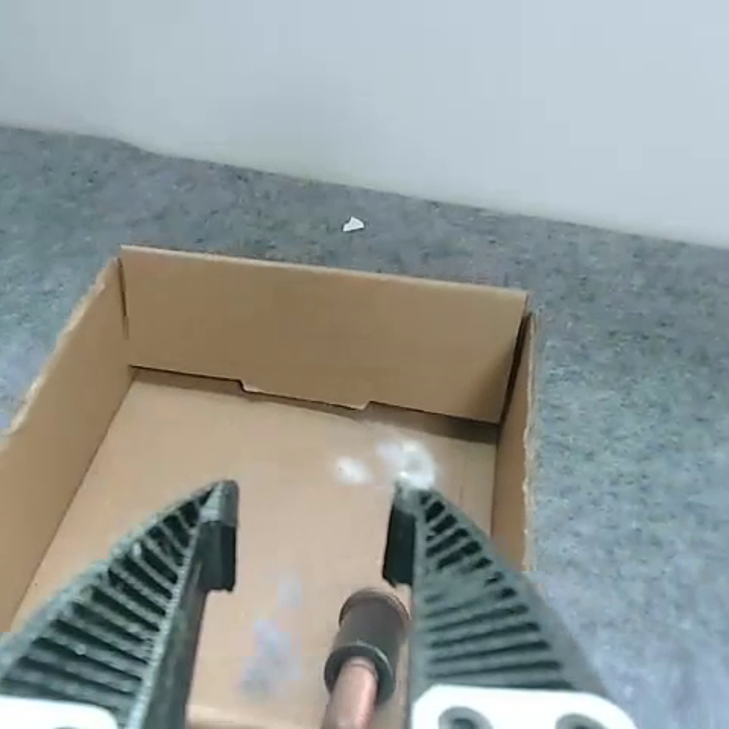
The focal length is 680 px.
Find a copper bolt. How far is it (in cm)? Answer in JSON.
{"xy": [357, 676], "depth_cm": 16.1}
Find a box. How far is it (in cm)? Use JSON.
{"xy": [280, 378], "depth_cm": 26.6}
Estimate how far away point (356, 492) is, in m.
0.243
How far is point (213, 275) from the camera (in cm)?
25.2
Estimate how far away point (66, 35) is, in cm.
37.2
